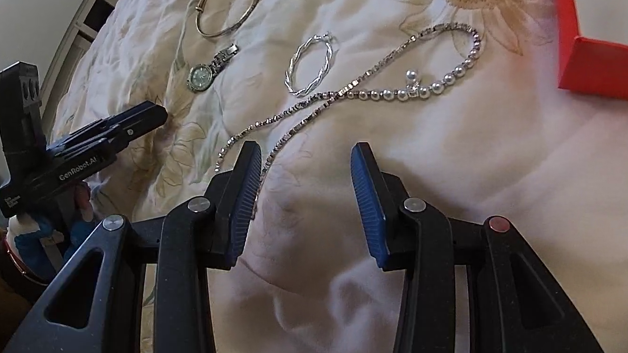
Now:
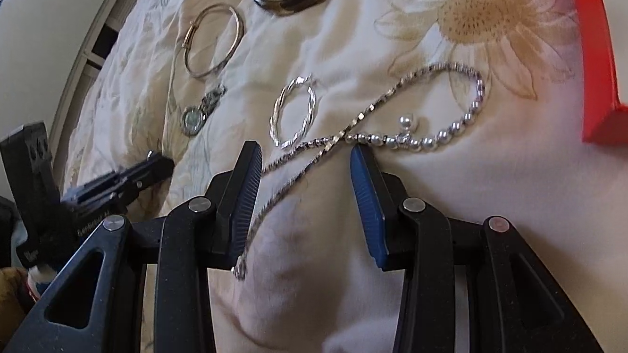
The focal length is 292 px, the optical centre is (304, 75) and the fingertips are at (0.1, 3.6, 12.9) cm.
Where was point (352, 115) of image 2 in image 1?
[366, 67]
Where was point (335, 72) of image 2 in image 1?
[351, 30]
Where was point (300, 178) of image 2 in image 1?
[312, 119]
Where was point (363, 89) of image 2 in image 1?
[376, 42]
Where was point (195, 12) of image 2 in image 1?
out of view
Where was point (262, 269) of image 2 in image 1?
[271, 205]
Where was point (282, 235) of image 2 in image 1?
[291, 170]
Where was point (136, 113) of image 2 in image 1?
[138, 69]
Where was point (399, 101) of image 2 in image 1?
[407, 58]
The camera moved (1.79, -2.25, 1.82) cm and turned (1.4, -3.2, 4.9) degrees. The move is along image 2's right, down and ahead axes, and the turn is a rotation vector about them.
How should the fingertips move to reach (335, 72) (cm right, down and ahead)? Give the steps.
In image 1: (351, 30)
Lens distortion: small
Corrected for the turn = (351, 30) rotated by (-1.4, 3.2, -4.9) degrees = (364, 32)
Shift in y = 32 - 72 = -40 px
Pixels from centre = 32 - 75 = -43 px
Depth = (focal length · move down - pixels from centre · move ahead) / shift = (292 · (-2.25) - (-43) · 1.82) / (-40) = (-657 - (-78.26)) / (-40) = -578.74 / (-40) = 14.5 cm
Right of the camera = (x - centre x) · depth / focal length = (335 - 304) · 14.5 / 292 = 1.5 cm
Down from the camera = (y - centre y) · depth / focal length = (72 - 75) · 14.5 / 292 = -0.1 cm
From the fingertips = (right, down, depth) - fingertips = (1.5, -0.1, 14.5) - (0.1, 3.6, 12.9) = (1.4, -3.7, 1.6) cm
Between the fingers? no
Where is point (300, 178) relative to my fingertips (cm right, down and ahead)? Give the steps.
In image 1: (312, 119)
Lens distortion: too large to triangulate
Depth ≈ 12.4 cm
Right of the camera ≈ -0.2 cm
Down from the camera ≈ 4.6 cm
From the fingertips = (right, down, depth) - fingertips = (-0.2, 4.6, 12.4) - (0.1, 3.6, 12.9) = (-0.3, 1.0, -0.5) cm
Between the fingers? yes
